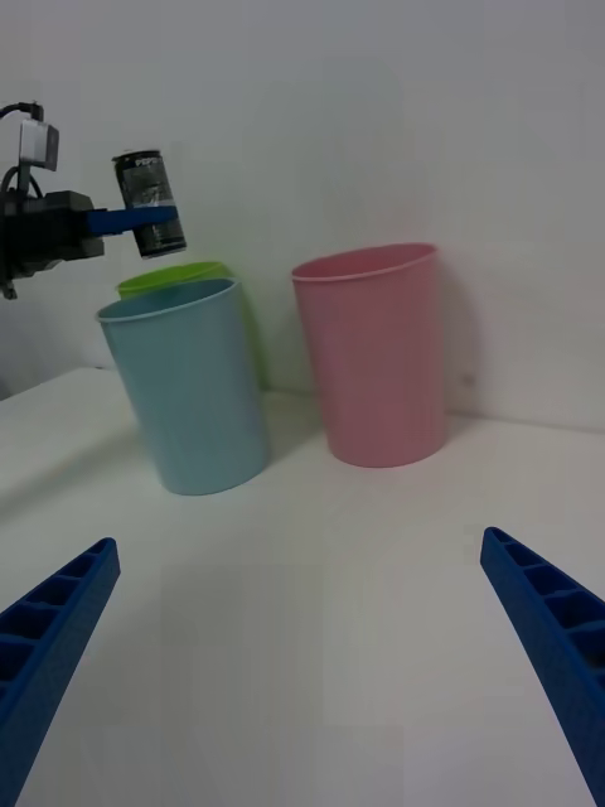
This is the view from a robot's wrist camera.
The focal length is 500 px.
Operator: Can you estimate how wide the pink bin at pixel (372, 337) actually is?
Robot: Maybe 13.4 cm.
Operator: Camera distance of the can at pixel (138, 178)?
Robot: It's about 46.7 cm away.
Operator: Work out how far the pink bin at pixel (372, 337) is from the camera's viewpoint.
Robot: Roughly 46.6 cm from the viewpoint.
